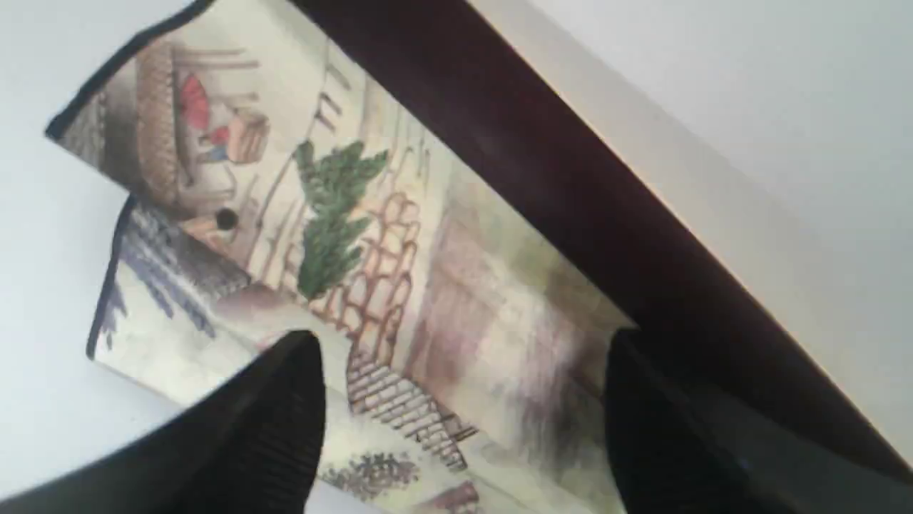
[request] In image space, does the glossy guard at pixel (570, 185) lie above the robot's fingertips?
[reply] Yes.
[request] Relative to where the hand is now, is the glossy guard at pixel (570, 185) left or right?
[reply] Right.
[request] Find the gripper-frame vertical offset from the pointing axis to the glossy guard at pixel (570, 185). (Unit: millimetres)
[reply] Up: 34 millimetres.
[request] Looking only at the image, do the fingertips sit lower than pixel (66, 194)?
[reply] Yes.
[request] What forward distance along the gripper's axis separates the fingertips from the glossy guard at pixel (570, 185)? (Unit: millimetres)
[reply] About 14 millimetres.
